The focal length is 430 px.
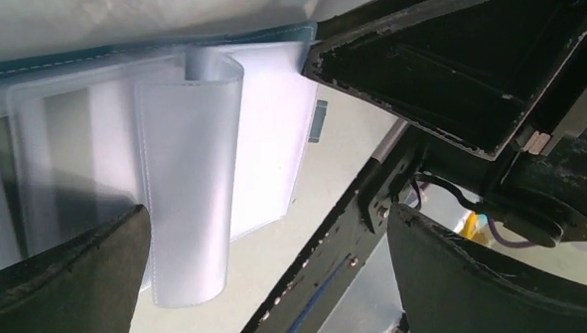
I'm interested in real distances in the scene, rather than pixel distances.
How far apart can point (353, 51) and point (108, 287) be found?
0.119 m

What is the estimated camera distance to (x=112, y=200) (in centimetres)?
14.2

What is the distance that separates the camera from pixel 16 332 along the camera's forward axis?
70 millimetres

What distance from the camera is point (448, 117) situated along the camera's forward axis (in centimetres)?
17.1

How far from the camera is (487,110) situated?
0.166 m

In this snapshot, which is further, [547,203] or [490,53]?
[547,203]

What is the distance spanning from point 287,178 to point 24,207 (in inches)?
5.10

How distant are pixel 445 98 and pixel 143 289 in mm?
145

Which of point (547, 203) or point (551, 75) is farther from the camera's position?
point (547, 203)

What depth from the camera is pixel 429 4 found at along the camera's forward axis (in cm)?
15.6

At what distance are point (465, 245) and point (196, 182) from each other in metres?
0.090

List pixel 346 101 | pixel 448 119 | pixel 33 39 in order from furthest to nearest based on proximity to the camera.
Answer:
pixel 346 101, pixel 448 119, pixel 33 39

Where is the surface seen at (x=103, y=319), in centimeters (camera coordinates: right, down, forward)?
(-4.8, 3.9, 10.6)

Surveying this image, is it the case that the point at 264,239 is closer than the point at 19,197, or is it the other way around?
the point at 19,197

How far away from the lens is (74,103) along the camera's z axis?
0.119 metres

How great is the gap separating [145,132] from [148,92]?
1.4cm

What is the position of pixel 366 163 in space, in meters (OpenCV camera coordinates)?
(0.056, -0.002, 0.332)

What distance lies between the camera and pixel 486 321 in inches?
3.25

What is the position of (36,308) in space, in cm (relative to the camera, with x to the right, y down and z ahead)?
(-4.7, 2.6, 7.6)

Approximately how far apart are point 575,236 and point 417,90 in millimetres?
220

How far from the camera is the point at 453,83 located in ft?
0.541

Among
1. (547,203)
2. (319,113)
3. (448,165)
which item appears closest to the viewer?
(319,113)

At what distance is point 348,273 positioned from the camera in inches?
15.72
